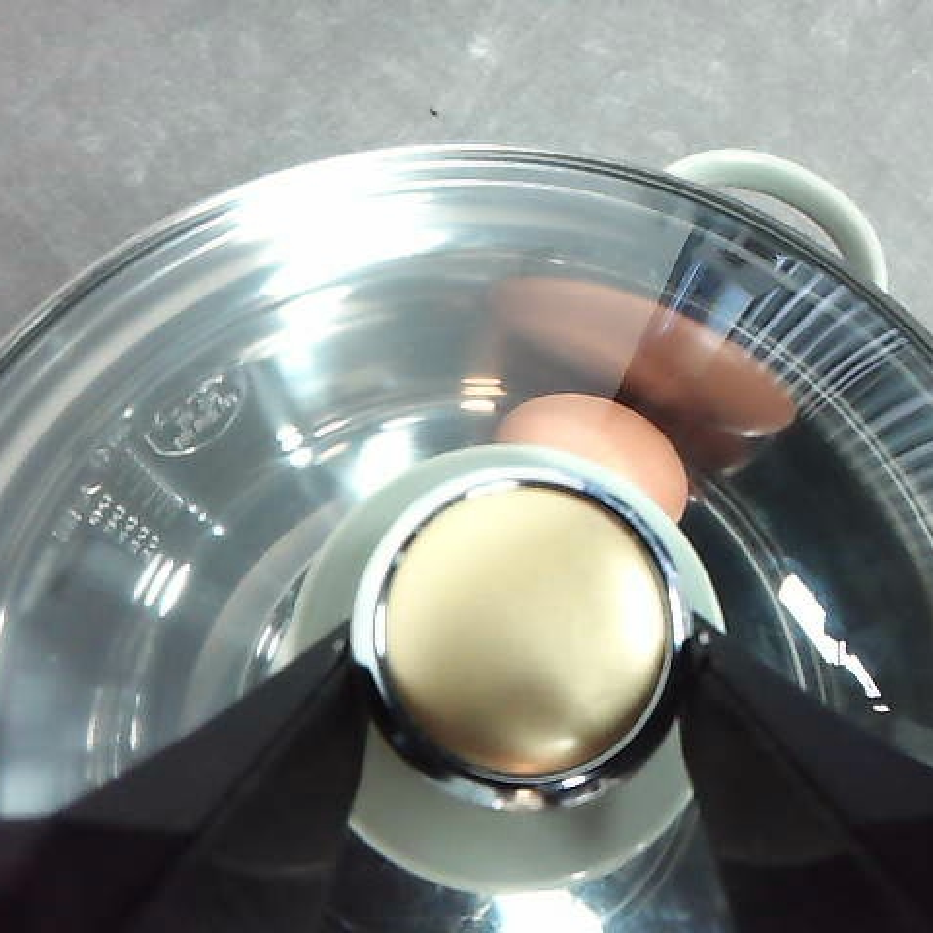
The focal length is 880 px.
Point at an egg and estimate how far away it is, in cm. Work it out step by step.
Pixel: (595, 428)
Endpoints: (521, 405), (685, 478)
Apparent size = sqrt((685 - 521)**2 + (478 - 405)**2) = 180 px
Physical size ~ 5.0 cm
Distance = focal length * physical size / apparent size = 880 * 5.0 / 180 = 24.4 cm
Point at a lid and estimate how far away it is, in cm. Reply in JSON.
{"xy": [111, 523], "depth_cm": 20.2}
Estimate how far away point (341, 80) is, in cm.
38.4
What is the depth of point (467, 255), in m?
0.221
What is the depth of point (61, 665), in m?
0.196
